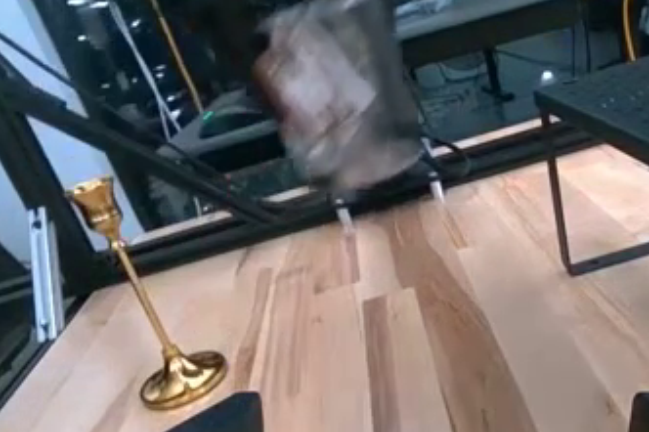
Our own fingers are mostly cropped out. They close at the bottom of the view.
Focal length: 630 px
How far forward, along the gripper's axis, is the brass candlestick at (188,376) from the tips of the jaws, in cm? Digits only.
32.4

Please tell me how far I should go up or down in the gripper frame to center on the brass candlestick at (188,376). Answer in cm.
down 15.5

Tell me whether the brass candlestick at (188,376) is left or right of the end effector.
left

